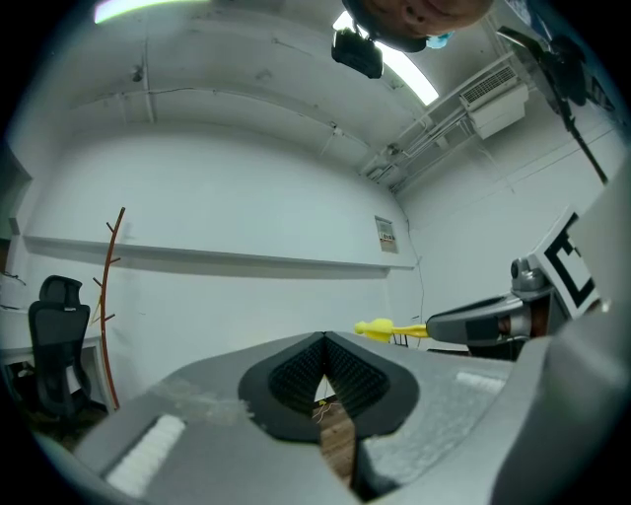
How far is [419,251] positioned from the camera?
2101 mm

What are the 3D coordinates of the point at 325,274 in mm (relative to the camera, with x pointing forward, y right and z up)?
(1540, 84, -197)

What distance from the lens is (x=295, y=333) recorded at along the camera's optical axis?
122.6 centimetres

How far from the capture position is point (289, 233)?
130.5 cm

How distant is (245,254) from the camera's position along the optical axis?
3.642 feet

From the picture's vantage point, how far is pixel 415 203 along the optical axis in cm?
222.7

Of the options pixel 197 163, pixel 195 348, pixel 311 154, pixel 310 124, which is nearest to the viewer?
pixel 195 348

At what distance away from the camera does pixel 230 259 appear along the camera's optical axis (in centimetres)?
115.1

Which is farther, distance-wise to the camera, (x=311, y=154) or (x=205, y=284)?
(x=311, y=154)

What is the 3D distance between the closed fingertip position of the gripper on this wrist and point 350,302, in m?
1.58

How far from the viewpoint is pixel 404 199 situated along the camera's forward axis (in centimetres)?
241.9

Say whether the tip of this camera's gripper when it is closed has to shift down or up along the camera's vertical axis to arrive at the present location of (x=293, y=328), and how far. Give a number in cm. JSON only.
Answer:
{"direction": "down", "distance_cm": 59.4}

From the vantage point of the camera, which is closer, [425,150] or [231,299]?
[231,299]

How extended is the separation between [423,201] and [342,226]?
1.65 m

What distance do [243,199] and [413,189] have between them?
105.32 inches

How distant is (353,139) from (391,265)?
1.71 metres

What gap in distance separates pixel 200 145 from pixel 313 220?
1.46 metres

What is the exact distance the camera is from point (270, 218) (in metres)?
1.26

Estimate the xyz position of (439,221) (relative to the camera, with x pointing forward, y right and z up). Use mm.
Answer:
(1853, 1828, 520)

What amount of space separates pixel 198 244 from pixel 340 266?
1.37 meters

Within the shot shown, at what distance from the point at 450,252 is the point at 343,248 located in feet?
5.17

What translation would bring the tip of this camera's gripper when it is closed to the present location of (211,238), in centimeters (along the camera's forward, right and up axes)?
(87.3, -81.1, 18.7)

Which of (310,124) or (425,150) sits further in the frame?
(425,150)

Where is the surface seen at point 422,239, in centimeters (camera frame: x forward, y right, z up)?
(208.2, 166.4, 26.6)

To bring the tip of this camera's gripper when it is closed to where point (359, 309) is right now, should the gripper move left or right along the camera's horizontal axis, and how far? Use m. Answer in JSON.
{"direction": "right", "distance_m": 0.465}

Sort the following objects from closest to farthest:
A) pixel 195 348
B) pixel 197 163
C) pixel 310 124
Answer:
pixel 195 348, pixel 197 163, pixel 310 124

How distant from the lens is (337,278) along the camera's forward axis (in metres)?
1.59
